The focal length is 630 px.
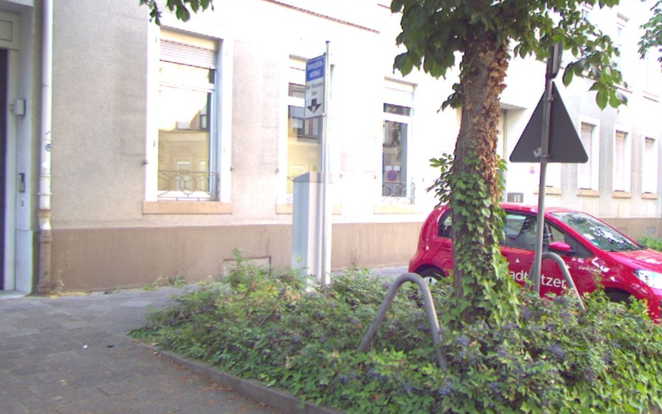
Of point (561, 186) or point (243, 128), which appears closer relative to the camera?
point (243, 128)

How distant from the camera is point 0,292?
7955 millimetres

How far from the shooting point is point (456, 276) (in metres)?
4.61

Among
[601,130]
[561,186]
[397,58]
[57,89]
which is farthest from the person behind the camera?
[601,130]

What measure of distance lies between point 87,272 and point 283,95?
167 inches

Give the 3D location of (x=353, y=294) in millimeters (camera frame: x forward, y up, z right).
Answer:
(6511, -867, 237)

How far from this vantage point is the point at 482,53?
448cm

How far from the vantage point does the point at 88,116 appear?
847 cm

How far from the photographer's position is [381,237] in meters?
12.3

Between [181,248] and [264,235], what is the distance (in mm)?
1512

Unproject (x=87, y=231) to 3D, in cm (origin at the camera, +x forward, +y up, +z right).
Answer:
(843, -32, -321)

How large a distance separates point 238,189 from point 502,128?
6.21m

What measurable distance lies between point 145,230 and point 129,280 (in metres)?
0.71

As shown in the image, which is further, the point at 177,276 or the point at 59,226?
the point at 177,276

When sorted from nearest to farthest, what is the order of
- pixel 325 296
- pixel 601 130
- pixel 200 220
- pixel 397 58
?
pixel 397 58, pixel 325 296, pixel 200 220, pixel 601 130

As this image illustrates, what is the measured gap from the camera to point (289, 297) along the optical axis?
6.59 metres

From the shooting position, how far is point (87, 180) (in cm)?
848

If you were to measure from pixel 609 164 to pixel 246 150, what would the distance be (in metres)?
13.7

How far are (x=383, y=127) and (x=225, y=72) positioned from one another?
582cm

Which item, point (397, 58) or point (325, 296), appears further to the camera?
point (325, 296)

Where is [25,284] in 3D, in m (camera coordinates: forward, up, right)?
(8.15, -0.95, -3.87)

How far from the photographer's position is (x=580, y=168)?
18.2 metres

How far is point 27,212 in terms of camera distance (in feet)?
26.5
